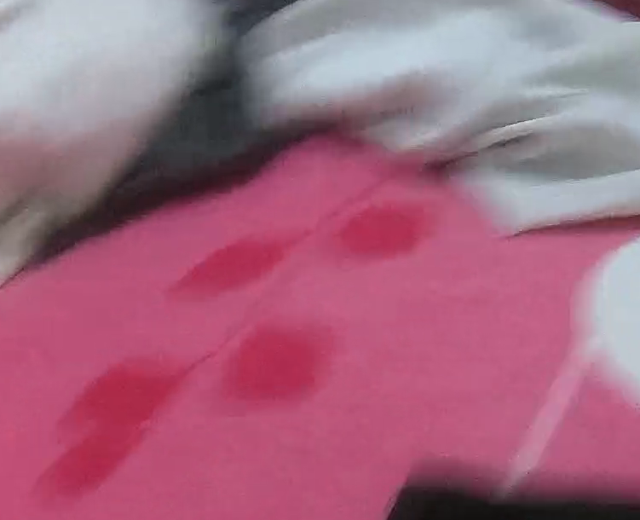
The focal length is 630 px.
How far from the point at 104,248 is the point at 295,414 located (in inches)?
7.43

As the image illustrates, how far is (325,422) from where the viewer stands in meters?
0.19

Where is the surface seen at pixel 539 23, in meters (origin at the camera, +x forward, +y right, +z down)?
(0.287, 0.100, -0.121)

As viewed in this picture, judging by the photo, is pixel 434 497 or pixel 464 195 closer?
pixel 434 497

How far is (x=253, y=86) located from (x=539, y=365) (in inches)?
10.07

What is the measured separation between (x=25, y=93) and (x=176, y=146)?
0.340ft

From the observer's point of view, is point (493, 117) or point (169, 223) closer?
point (493, 117)

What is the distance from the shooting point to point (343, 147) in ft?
1.11

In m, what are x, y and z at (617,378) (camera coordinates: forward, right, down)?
(0.170, 0.087, 0.033)

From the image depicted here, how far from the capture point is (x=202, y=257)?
0.30m

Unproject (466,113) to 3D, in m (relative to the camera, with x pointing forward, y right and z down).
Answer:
(0.274, 0.062, -0.066)

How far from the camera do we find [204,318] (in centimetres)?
25.7

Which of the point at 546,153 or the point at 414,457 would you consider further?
the point at 546,153

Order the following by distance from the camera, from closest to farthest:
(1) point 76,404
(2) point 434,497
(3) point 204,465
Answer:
(2) point 434,497, (3) point 204,465, (1) point 76,404

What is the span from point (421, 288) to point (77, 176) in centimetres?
24.9

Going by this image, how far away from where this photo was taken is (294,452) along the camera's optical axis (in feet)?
0.60

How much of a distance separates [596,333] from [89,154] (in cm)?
30.6

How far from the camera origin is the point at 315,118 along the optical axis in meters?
0.35

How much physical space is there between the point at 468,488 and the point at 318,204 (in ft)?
0.57

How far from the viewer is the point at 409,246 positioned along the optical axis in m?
0.25

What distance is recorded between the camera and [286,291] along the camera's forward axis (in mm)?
254

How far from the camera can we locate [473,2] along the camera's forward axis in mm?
312

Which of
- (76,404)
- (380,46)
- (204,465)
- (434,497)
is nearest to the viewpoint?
(434,497)
